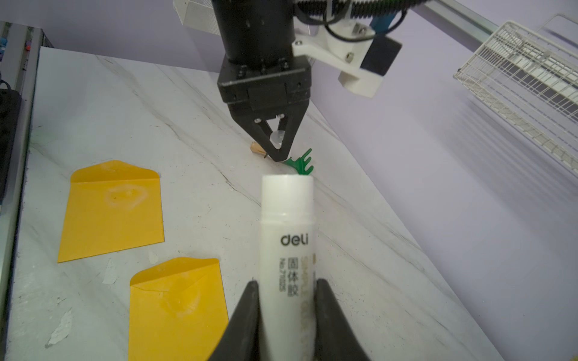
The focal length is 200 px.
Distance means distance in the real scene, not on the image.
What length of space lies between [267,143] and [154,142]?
30.7cm

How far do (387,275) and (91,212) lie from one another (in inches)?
21.38

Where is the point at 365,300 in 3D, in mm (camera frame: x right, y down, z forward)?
(152, 220, 385)

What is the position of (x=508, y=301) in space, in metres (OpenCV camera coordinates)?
(0.485, 0.254, 0.440)

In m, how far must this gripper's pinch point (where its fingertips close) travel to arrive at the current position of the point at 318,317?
0.027

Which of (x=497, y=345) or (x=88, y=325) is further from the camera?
(x=497, y=345)

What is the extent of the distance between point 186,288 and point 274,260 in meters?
0.270

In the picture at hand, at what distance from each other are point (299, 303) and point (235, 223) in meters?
0.310

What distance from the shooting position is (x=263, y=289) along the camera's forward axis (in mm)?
77

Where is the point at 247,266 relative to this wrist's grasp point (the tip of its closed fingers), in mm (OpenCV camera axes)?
(-63, 87, 237)

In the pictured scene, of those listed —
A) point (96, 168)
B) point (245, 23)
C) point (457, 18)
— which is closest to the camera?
point (245, 23)

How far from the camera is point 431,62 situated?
0.503 meters

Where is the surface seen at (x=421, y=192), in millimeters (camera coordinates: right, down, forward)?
(371, 40, 551)

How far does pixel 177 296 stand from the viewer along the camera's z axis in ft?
0.889

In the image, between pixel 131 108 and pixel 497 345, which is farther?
pixel 497 345

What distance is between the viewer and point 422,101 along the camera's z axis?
530 millimetres

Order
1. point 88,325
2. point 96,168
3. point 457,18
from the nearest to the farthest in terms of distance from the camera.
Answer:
point 88,325 < point 96,168 < point 457,18

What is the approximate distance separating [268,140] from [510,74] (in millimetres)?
509

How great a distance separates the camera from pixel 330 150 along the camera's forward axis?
63.8 centimetres

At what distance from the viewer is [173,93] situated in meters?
0.498

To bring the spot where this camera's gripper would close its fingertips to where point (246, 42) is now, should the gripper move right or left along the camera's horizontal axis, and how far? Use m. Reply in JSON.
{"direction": "left", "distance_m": 0.028}

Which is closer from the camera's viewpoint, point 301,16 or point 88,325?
point 301,16

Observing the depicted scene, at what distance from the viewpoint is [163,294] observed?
0.265 metres

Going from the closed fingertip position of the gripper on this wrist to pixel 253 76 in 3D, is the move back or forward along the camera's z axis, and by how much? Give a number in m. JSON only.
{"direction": "forward", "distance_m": 0.046}

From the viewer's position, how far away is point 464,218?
48.5 centimetres

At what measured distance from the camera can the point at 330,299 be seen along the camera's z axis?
0.073m

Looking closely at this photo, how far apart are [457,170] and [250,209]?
0.497 meters
